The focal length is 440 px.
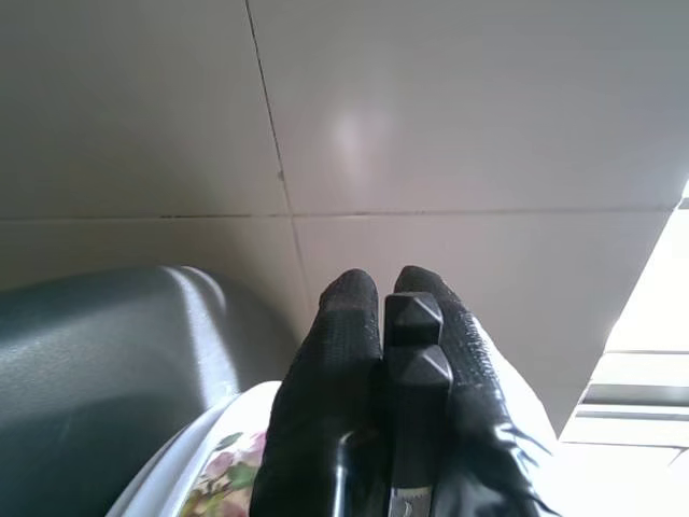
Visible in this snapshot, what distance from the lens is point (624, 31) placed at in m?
0.215

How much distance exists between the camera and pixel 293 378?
6.5 centimetres

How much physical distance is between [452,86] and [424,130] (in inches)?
1.22

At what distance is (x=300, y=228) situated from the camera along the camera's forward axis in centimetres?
34.0

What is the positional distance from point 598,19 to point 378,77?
0.364 feet

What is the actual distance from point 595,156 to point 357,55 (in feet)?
0.509

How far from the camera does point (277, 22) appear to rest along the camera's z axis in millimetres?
234

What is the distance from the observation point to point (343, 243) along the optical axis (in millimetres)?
346

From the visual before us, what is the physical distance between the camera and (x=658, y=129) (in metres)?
0.247

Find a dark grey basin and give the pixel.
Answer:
(98, 345)

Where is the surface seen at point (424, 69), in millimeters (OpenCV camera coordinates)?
(44, -101, 241)

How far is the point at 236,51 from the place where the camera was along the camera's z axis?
0.248 meters

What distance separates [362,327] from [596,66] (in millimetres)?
229

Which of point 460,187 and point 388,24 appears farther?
point 460,187

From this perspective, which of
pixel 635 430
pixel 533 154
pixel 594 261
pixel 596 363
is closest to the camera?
pixel 533 154

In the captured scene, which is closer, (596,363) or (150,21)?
(150,21)

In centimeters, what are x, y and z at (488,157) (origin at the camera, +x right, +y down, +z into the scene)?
(9.0, -5.9, 27.4)

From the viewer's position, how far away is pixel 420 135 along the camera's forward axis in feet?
0.885
